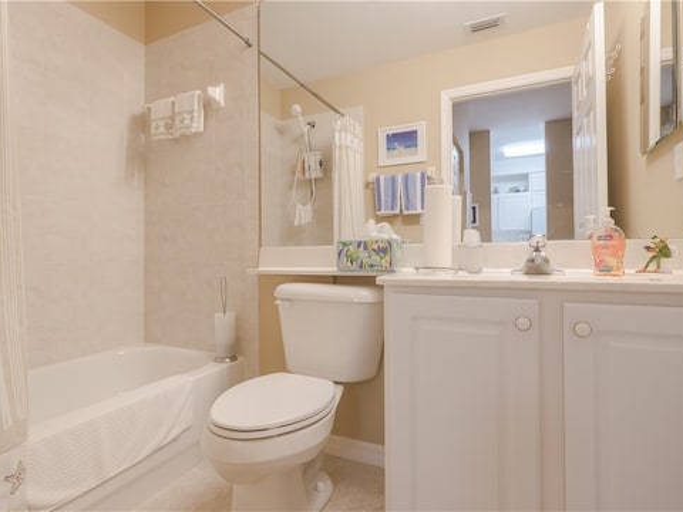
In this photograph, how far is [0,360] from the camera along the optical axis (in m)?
0.76

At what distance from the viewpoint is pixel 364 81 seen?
1768 mm

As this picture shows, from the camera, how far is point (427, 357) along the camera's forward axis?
105 cm

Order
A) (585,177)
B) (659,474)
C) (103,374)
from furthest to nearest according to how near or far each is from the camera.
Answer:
1. (103,374)
2. (585,177)
3. (659,474)

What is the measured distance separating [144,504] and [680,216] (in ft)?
6.55

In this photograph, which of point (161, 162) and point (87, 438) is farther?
point (161, 162)

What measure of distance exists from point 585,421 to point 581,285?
0.30 m

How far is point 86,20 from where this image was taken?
1932 millimetres

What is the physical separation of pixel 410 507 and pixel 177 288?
1.60 metres

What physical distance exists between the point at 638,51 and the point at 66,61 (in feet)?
7.69

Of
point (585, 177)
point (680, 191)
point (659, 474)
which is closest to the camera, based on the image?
point (659, 474)

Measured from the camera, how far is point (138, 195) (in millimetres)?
2210

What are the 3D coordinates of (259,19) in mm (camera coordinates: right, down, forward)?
(-411, -1175, 1963)

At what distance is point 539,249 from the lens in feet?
4.17

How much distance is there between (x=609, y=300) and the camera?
0.91 meters

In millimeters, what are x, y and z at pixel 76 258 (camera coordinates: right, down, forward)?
(-1299, 11, 1875)

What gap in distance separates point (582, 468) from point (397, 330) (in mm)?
493

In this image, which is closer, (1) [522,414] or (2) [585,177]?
(1) [522,414]

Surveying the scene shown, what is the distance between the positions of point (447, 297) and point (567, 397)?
0.33 metres

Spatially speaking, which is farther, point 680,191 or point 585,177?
point 585,177

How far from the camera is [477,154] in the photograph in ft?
5.09

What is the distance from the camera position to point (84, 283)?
1910 mm

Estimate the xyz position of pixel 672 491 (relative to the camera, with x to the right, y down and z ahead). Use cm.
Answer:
(67, 48, 85)
